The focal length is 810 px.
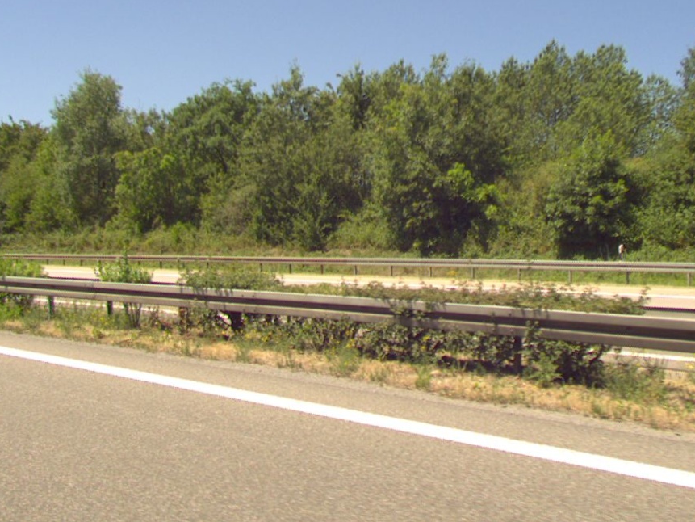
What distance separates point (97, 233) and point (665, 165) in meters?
39.8

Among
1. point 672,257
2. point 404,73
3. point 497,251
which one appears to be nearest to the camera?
point 672,257

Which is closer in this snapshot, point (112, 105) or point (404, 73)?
point (404, 73)

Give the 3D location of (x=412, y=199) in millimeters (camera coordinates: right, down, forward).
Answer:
(3007, -2783, 36946)

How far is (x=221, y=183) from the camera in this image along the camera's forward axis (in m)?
50.9

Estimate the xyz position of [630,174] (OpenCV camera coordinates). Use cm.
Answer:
(1087, -324, 3075)

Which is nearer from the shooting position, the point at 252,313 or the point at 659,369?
the point at 659,369

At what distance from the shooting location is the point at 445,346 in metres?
9.26

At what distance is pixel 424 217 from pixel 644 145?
442 inches

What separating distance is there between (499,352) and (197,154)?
147 feet

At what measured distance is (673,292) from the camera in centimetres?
2384

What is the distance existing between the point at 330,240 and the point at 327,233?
120 cm

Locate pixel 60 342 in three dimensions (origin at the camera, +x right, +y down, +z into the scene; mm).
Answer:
(-4336, 1186, 12238)

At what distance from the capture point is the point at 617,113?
119ft

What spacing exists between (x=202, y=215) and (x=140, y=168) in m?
6.21

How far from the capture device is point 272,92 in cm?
4429

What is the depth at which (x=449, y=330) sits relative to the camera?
352 inches

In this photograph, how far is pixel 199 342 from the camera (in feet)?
38.7

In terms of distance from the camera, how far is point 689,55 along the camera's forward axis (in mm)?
35219

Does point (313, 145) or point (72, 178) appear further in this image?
point (72, 178)

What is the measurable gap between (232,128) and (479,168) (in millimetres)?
21805

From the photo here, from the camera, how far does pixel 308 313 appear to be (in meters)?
10.3

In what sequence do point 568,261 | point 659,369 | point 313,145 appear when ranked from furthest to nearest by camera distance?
point 313,145 > point 568,261 > point 659,369
